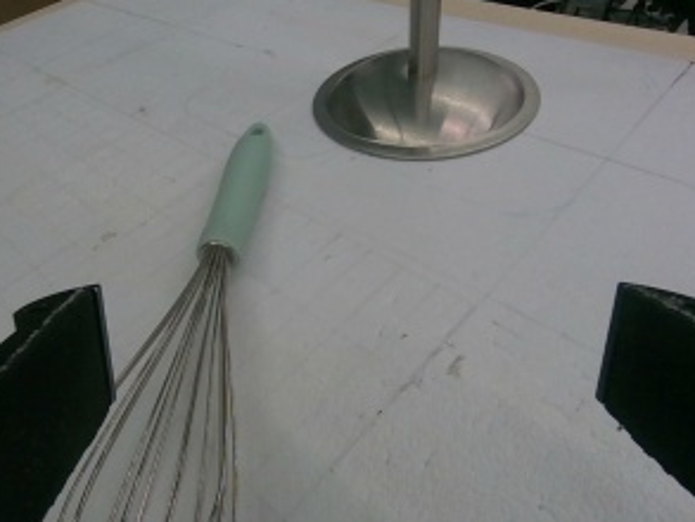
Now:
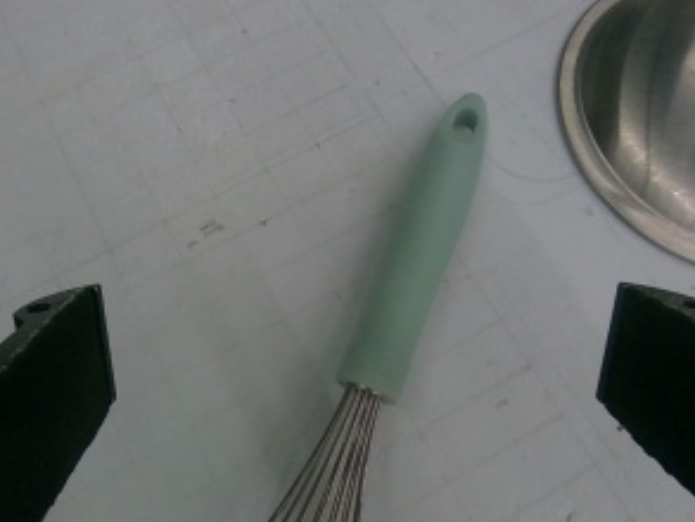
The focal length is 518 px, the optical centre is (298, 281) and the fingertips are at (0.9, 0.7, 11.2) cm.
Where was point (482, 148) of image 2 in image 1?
[271, 143]
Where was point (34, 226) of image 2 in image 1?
out of view
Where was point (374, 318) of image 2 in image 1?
[215, 217]
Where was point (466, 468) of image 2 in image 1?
[313, 296]
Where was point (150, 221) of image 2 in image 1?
[64, 246]
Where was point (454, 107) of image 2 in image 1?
[248, 130]
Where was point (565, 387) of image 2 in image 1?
[367, 237]
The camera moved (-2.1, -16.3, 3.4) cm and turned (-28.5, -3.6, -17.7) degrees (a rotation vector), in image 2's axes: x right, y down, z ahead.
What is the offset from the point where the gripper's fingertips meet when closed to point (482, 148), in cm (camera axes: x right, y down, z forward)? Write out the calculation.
Match in image 1: (271, 143)
Lens distortion: small
Corrected for the turn = (271, 143) rotated by (28.5, 3.6, 17.7) degrees = (407, -201)
Parallax in y = -201 − 148 = -349 px
Pixels from centre = -201 − 281 = -482 px
Depth = (focal length × move down − pixels from centre × move ahead) ÷ parallax = (518 × (-16.3) − (-482) × 3.4) ÷ (-349) = (-8443.4 − (-1638.8)) ÷ (-349) = -6804.6 ÷ (-349) = 19.5 cm
Right of the camera = (x − centre x) × depth ÷ focal length = (482 − 298) × 19.5 ÷ 518 = 6.9 cm
Down from the camera = (y − centre y) × depth ÷ focal length = (148 − 281) × 19.5 ÷ 518 = -5.0 cm
From the fingertips = (right, down, depth) − fingertips = (6.9, -5.0, 19.5) − (0.9, 0.7, 11.2) = (6.0, -5.7, 8.3) cm
If I closed now, would that point be between the fingertips? no
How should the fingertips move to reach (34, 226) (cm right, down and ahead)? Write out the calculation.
Match in image 1: out of view, so can't triangulate
Estimated depth ≈ 20.7 cm
Right of the camera = (x − centre x) × depth ÷ focal length = (34 − 298) × 20.7 ÷ 518 = -10.5 cm
Down from the camera = (y − centre y) × depth ÷ focal length = (226 − 281) × 20.7 ÷ 518 = -2.2 cm
From the fingertips = (right, down, depth) − fingertips = (-10.5, -2.2, 20.7) − (0.9, 0.7, 11.2) = (-11.4, -2.9, 9.5) cm
If I closed now, would that point be between the fingertips? no
